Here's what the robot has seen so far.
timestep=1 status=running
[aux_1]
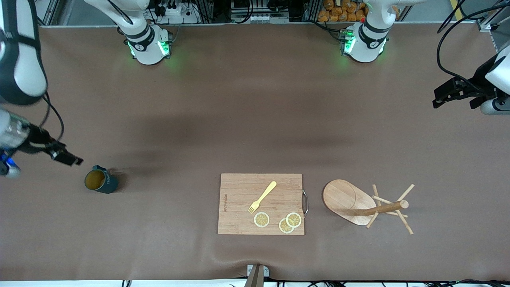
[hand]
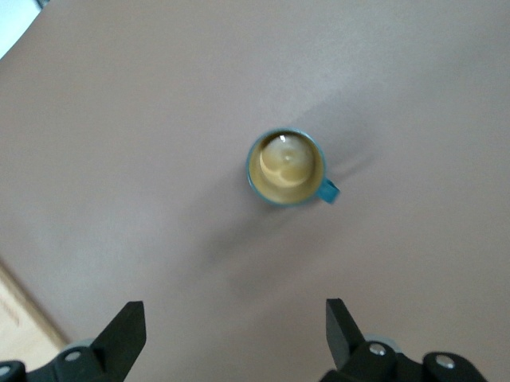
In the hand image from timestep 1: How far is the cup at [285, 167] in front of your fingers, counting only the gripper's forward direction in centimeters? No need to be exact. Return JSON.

{"value_cm": 27}

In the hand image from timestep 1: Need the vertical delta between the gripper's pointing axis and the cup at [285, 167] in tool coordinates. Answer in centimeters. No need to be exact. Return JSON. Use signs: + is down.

{"down_cm": -6}

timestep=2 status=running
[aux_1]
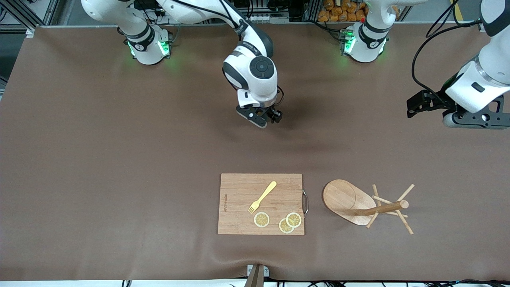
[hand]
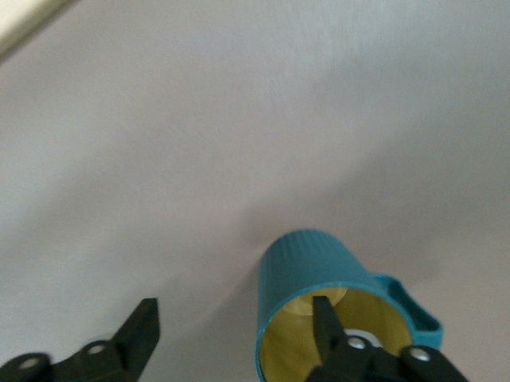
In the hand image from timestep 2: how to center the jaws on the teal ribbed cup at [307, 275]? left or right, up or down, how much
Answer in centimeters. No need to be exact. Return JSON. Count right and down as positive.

{"right_cm": 4, "down_cm": -1}

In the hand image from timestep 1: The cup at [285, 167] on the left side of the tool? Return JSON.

{"value": false}

